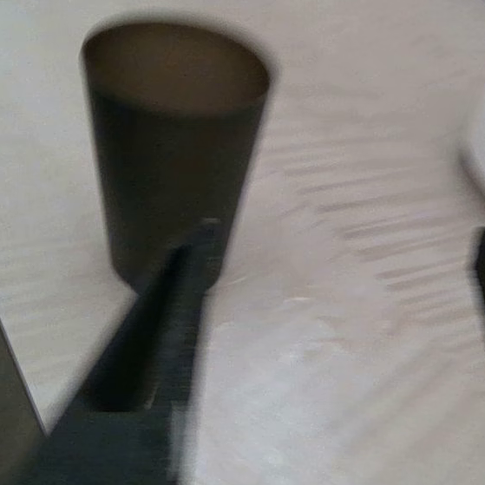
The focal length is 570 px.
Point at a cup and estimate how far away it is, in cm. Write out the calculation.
Location: (175, 77)
Opposite edges: (96, 161), (255, 138)
Span in the image = √((255 - 96)² + (161 - 138)²) = 161 px
Physical span ≈ 6.7 cm
Depth = focal length × physical span / span in the image = 570 × 6.7 / 161 = 23.7 cm
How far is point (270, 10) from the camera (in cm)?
55.3
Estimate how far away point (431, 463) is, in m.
0.25
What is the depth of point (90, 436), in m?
0.08
